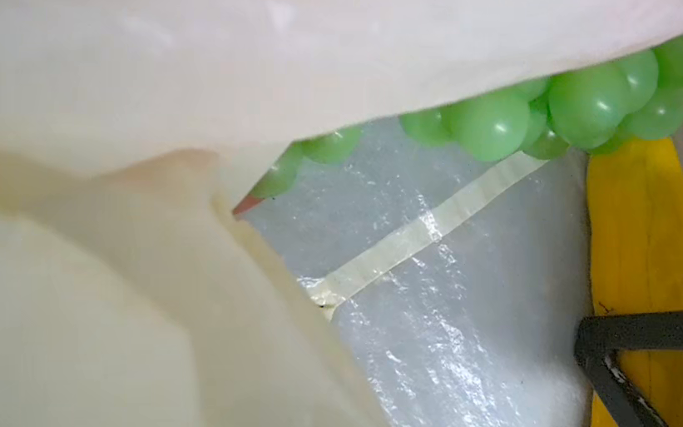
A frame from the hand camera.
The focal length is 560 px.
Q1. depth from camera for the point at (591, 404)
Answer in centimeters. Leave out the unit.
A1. 19

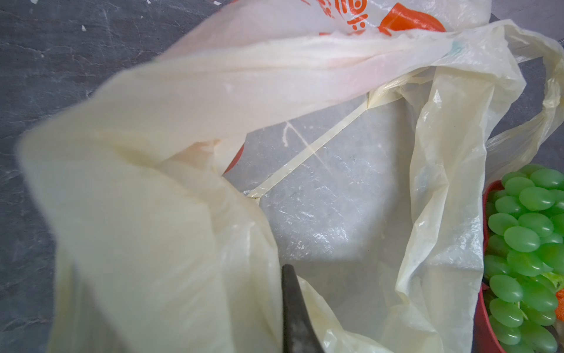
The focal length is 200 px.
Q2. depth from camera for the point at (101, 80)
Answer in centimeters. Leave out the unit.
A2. 15

